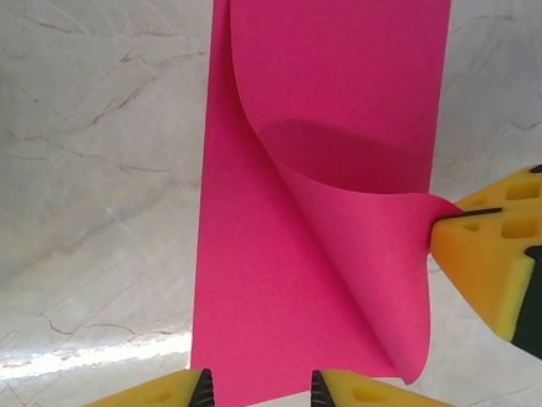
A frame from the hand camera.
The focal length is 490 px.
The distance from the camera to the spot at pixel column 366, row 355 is 0.201 m.
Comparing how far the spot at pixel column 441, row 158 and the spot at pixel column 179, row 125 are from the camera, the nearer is the spot at pixel column 179, row 125.
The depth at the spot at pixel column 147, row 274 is 0.144 m.
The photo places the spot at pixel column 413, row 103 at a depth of 0.192 m.
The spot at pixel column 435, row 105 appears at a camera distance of 0.199 m.
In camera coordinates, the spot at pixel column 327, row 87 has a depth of 0.168 m.
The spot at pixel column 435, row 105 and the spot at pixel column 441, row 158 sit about 0.023 m from each other.
